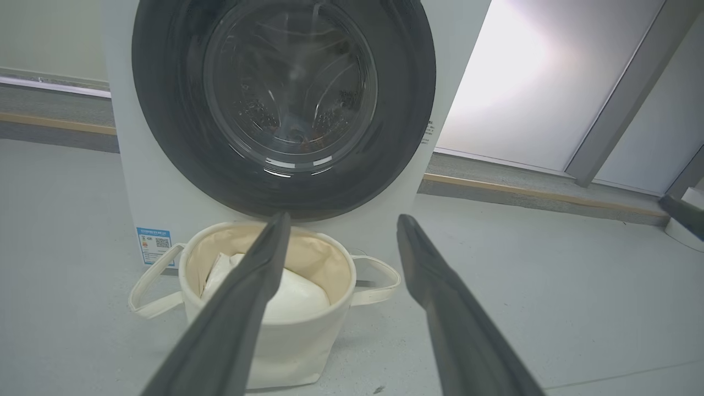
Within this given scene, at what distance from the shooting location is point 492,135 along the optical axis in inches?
66.75

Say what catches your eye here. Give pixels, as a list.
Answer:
- door glass (291, 128)

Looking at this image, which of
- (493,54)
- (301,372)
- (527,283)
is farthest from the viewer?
(493,54)

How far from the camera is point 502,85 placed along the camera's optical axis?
1.540m

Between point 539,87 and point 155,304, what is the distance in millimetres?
2043

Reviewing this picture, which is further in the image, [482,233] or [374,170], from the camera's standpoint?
[482,233]

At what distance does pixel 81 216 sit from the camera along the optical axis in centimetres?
76.6

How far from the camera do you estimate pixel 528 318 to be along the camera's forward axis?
2.596ft

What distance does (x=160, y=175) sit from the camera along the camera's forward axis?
51.3 cm

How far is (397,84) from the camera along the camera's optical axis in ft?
1.500

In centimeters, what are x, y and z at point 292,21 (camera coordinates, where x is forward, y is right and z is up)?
(43.8, -9.2, 27.8)

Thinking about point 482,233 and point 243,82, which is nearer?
point 243,82

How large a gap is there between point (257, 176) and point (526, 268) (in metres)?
1.030

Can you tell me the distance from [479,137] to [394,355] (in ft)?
4.868

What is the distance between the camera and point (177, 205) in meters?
0.551

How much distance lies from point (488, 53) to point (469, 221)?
927mm

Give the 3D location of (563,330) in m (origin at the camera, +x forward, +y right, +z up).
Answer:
(0.778, 0.640, -0.416)

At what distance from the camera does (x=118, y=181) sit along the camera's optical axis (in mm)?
950
